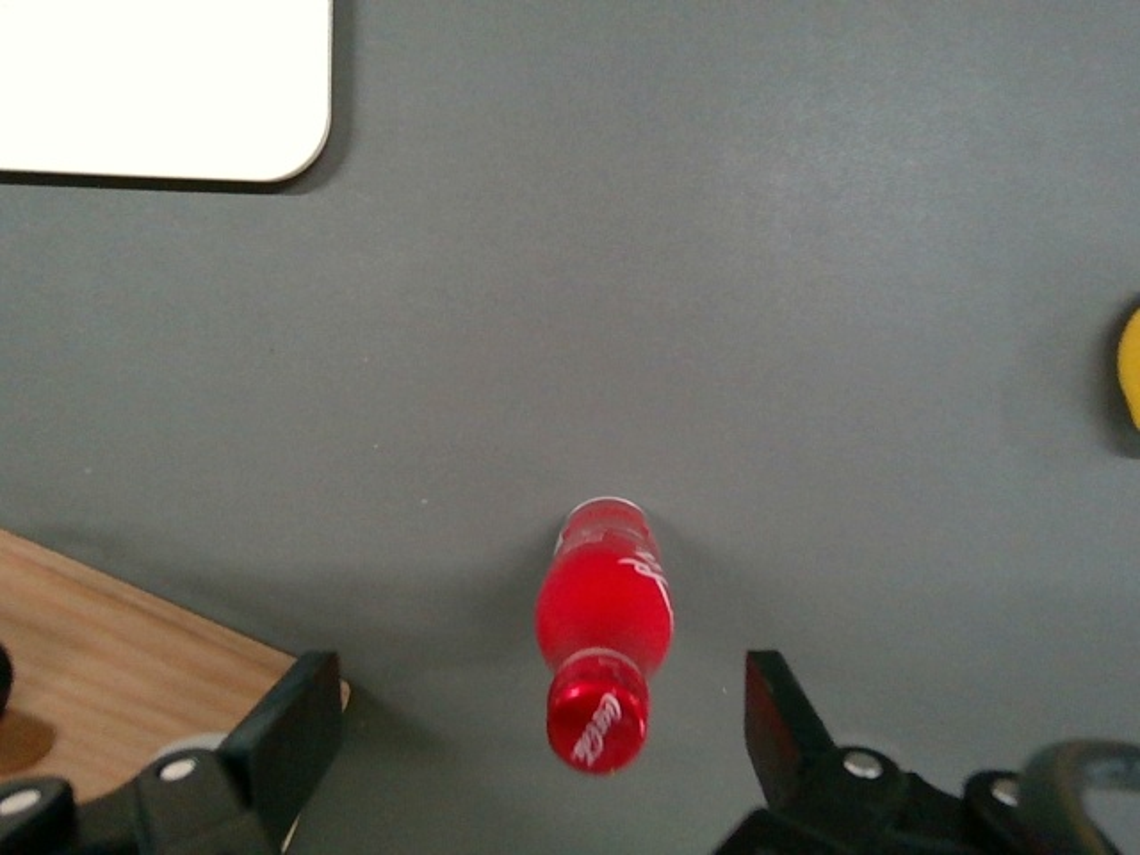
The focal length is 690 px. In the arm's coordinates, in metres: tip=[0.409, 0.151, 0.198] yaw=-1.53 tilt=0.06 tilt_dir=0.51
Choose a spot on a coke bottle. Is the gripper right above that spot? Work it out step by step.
Coke bottle: pixel (606, 615)
Going straight down, the gripper lands at: (572, 498)
Gap right in the image ≈ 0.016 m
Gap up in the image ≈ -0.015 m
Image right, in the arm's axes = (cos(yaw), sin(yaw)) = (cos(-1.53), sin(-1.53)) = (0.041, -0.999)
Image up, in the arm's axes = (-sin(yaw), cos(yaw)) = (0.999, 0.041)
Move = gap right × image right + gap up × image up = 0.016 × (0.041, -0.999) + (-0.015) × (0.999, 0.041) = (-0.014, -0.017) m
Goal = tip + move = (0.409, 0.151) + (-0.014, -0.017) = (0.395, 0.134) m
Length of the move = √((-0.014)² + (-0.017)²) = 0.022 m
Lined up (within 0.02 m)? 0.022 ≥ 0.02, so no
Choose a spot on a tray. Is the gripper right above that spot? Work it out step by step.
Tray: pixel (161, 89)
Going straight down, the gripper lands at: (572, 498)
Gap right in the image ≈ -0.202 m
Gap up in the image ≈ 0.213 m
Image right, in the arm's axes = (cos(yaw), sin(yaw)) = (cos(-1.53), sin(-1.53)) = (0.041, -0.999)
Image up, in the arm's axes = (-sin(yaw), cos(yaw)) = (0.999, 0.041)
Move = gap right × image right + gap up × image up = -0.202 × (0.041, -0.999) + 0.213 × (0.999, 0.041) = (0.205, 0.211) m
Goal = tip + move = (0.409, 0.151) + (0.205, 0.211) = (0.614, 0.362) m
Length of the move = √(0.205² + 0.211²) = 0.294 m
Lined up (within 0.02 m)? 0.294 ≥ 0.02, so no
